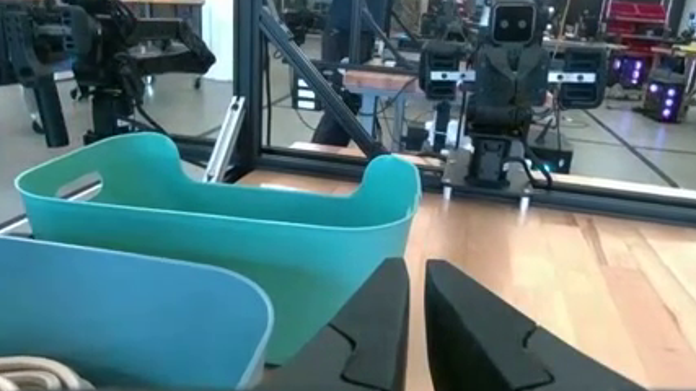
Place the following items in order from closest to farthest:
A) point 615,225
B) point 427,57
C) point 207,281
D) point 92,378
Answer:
point 207,281 < point 92,378 < point 427,57 < point 615,225

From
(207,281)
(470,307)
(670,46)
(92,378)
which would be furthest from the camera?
(670,46)

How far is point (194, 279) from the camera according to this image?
0.265 meters

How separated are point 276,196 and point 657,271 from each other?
16.34 inches

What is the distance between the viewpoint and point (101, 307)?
0.280 m

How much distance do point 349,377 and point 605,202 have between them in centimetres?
75.5

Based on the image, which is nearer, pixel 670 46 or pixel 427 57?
pixel 427 57

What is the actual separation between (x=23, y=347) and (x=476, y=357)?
0.990 feet

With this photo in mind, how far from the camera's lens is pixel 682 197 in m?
0.751

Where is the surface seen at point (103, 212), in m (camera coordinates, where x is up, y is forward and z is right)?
(-0.011, 0.335, -0.152)

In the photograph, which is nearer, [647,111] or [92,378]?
[92,378]

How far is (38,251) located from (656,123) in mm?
5061

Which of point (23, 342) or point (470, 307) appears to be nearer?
point (470, 307)

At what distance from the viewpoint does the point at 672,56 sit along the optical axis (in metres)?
4.490

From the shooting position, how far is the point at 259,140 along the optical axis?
82.4cm

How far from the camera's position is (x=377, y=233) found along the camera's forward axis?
32.4 cm

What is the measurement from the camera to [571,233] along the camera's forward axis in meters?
0.647

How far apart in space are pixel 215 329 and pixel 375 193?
240 mm

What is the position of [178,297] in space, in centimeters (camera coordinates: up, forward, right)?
(-5.1, 27.0, -8.5)

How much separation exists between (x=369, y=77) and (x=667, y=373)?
1750 millimetres

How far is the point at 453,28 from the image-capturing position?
60.5cm

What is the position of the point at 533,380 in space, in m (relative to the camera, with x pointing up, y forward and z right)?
(-0.021, 0.060, 0.021)

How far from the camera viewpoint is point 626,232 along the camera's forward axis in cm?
66.2
